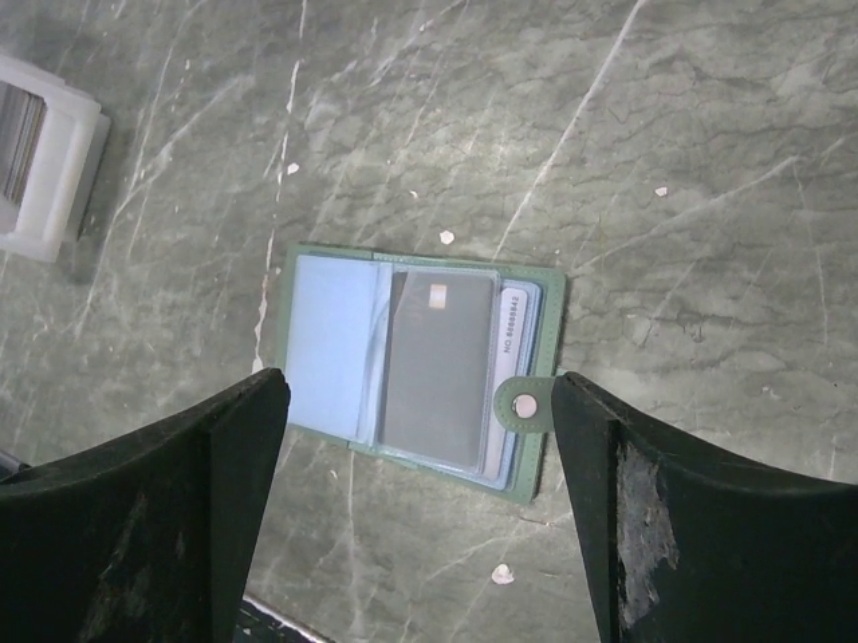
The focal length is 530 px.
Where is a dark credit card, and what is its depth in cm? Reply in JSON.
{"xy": [436, 355], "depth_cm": 25.7}
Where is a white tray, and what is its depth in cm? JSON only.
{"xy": [60, 176], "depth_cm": 36.0}
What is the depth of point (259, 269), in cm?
31.6
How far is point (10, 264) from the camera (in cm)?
46.1
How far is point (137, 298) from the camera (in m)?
0.373
